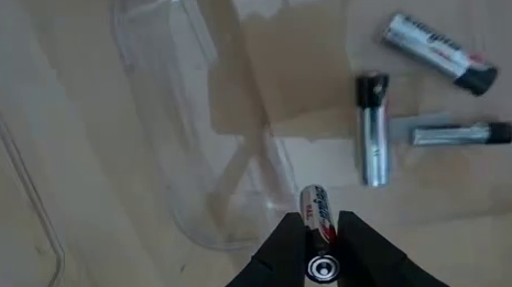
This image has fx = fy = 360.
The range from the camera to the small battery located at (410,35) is 0.14 meters.
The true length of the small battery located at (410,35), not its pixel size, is 0.05 meters.
